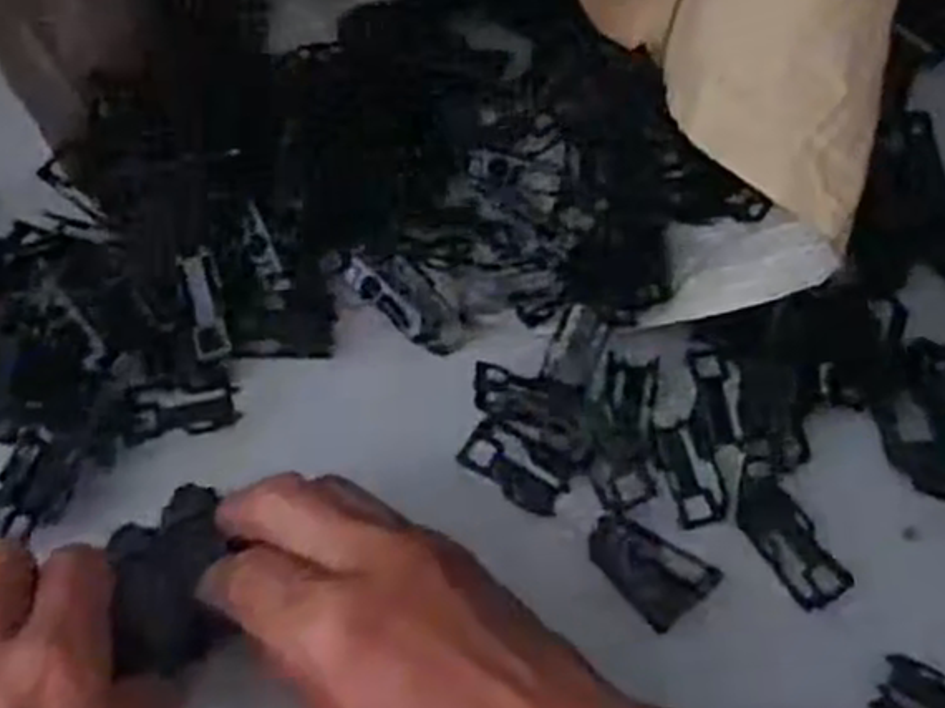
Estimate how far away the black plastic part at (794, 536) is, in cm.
40.2
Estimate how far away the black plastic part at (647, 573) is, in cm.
39.4
